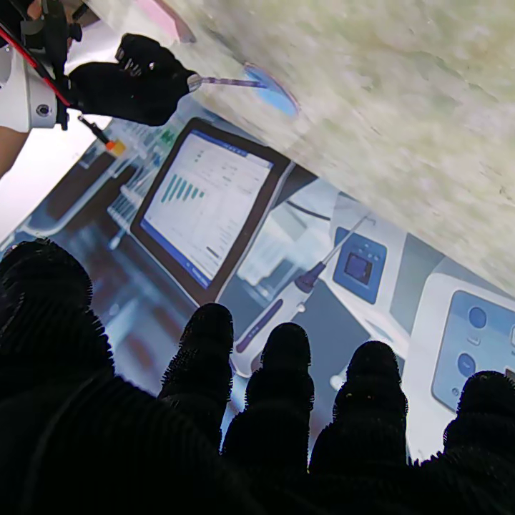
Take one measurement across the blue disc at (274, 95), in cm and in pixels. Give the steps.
True span ≈ 8.5 cm
Endpoints: (245, 66), (295, 116)
Span in the image = sqrt((295 - 245)^2 + (116 - 66)^2) = 71 px
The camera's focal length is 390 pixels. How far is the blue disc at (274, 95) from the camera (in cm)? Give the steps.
Distance = focal length * true span / span in the image = 390 * 8.5 / 71 = 46.7 cm
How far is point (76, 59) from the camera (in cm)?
128.7
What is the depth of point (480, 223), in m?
0.40
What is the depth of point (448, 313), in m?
0.59
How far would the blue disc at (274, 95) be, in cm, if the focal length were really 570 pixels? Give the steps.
Distance = focal length * true span / span in the image = 570 * 8.5 / 71 = 68.2 cm
